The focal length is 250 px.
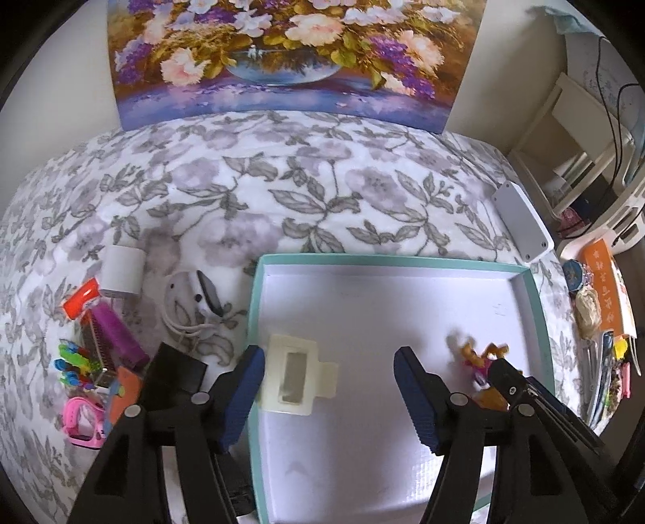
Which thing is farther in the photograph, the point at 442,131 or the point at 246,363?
the point at 442,131

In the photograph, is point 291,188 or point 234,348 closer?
point 234,348

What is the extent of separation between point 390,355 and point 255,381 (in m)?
0.12

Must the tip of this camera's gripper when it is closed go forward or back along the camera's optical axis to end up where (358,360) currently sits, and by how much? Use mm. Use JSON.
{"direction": "forward", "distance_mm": 52}

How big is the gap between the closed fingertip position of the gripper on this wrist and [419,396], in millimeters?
60

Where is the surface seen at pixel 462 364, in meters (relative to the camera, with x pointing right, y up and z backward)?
(0.122, -0.073, -0.190)

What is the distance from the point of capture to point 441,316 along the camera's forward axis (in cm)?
20.6

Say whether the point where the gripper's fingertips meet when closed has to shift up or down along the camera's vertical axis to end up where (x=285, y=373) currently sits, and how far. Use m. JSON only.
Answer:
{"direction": "down", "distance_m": 0.023}

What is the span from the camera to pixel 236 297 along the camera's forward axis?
0.19 m

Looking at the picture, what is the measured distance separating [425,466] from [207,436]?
0.594 ft

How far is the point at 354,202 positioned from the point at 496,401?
0.754 feet

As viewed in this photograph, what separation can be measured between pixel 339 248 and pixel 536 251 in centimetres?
26.5

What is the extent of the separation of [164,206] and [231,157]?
0.327ft

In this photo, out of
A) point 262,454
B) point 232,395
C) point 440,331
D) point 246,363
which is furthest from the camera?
point 440,331

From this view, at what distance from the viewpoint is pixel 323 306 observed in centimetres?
19.6

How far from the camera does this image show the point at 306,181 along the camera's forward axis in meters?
0.25

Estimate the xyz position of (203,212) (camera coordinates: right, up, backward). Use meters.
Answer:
(-0.122, 0.071, -0.217)

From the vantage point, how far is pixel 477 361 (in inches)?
6.81

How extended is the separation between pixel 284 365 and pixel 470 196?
1.025 feet

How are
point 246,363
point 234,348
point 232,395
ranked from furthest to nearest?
point 234,348
point 246,363
point 232,395

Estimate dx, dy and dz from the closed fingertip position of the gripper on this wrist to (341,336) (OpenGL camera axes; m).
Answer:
(0.012, -0.006, -0.058)

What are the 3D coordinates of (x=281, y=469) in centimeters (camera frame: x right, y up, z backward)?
(-3.3, -13.5, -14.1)

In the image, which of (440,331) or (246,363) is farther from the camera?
(440,331)

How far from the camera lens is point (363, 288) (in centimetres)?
20.6

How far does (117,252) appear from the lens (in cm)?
15.7

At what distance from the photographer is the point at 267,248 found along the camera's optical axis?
8.33 inches

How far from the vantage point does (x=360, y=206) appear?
0.24 m
